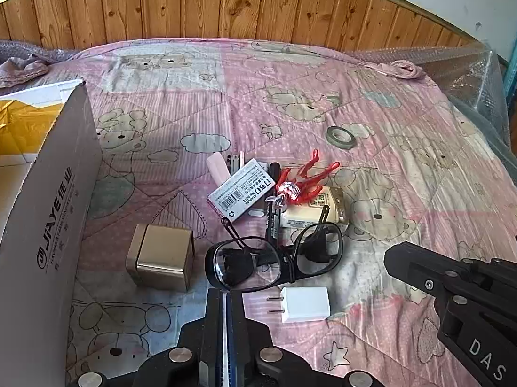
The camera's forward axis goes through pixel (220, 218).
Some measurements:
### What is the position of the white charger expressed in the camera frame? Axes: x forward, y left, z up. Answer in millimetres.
(251, -77, -75)

